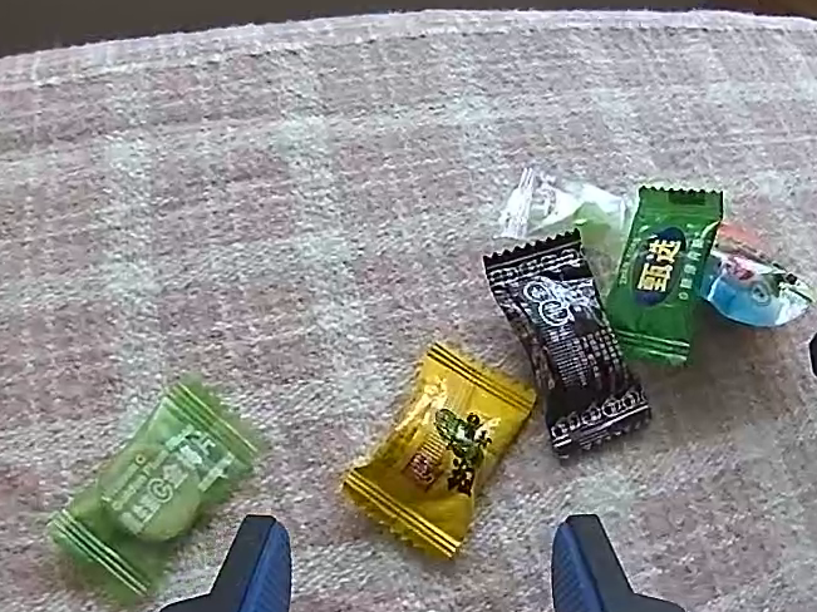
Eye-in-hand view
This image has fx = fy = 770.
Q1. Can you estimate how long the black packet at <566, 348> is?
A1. 53 millimeters

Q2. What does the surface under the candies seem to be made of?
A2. Woven fabric

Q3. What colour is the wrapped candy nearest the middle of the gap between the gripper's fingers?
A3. Yellow

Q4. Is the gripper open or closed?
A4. Open

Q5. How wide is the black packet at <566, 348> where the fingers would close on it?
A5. 23 millimeters

